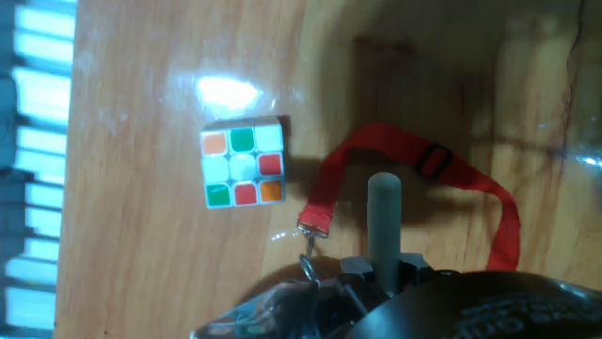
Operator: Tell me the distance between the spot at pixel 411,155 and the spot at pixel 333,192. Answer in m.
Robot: 0.071 m
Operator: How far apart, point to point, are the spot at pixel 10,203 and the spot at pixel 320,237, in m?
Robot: 0.243 m
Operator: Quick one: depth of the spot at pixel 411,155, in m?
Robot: 0.349 m
